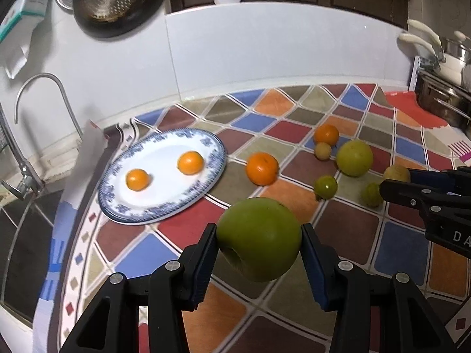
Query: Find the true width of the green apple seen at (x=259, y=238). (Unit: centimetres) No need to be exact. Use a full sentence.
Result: A gripper closing on the green apple seen at (x=259, y=238) needs an opening of about 4 cm.
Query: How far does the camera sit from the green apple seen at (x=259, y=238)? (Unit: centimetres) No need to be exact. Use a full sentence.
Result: The z-distance from the camera to the green apple seen at (x=259, y=238) is 9 cm.
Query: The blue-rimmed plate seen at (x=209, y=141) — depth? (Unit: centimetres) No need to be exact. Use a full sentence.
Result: The range from the camera to the blue-rimmed plate seen at (x=209, y=141) is 32 cm.
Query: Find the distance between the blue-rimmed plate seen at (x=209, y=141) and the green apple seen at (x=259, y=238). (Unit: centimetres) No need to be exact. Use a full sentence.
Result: The segment joining the blue-rimmed plate seen at (x=209, y=141) and the green apple seen at (x=259, y=238) has a length of 26 cm.
